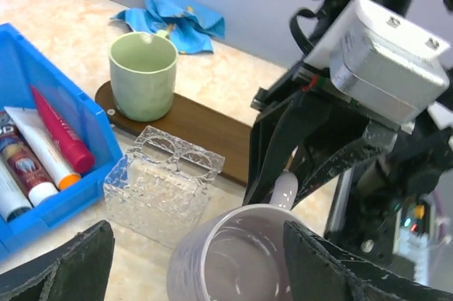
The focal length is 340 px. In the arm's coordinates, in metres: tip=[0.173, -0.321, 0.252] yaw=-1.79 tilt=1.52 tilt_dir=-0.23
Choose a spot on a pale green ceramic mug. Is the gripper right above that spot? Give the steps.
Pale green ceramic mug: at (143, 53)
Where the gripper would land: (182, 296)
Error right in the image ~ -0.061 m
Error up in the image ~ 0.348 m
Image right, in the arm's axes = (cos(yaw), sin(yaw)) = (cos(-1.79), sin(-1.79)) = (-0.217, -0.976)
Image up, in the arm's axes = (-sin(yaw), cos(yaw)) = (0.976, -0.217)
Move = error right * image right + error up * image up = -0.061 * (-0.217, -0.976) + 0.348 * (0.976, -0.217) = (0.353, -0.016) m
Goal = tip + move = (0.173, -0.321) + (0.353, -0.016) = (0.526, -0.337) m
Distance to move = sqrt(0.353**2 + (-0.016)**2) = 0.353 m
Lined up (within 0.02 m)? 0.353 >= 0.02, so no
